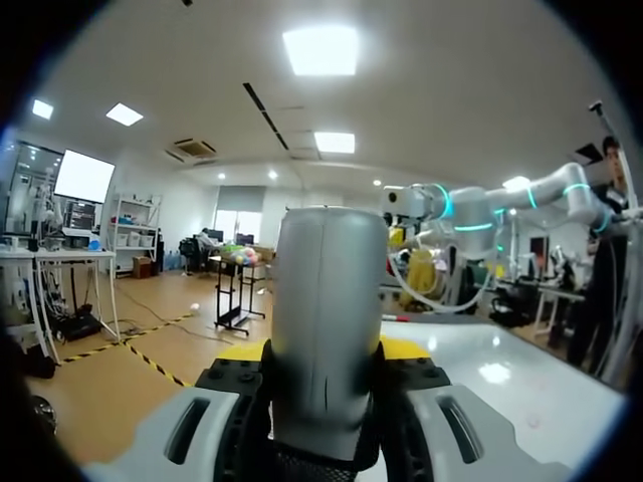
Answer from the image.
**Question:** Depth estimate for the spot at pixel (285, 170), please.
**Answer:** 419 centimetres

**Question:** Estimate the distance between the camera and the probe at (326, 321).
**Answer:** 8 centimetres

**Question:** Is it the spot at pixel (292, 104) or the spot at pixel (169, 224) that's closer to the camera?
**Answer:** the spot at pixel (292, 104)

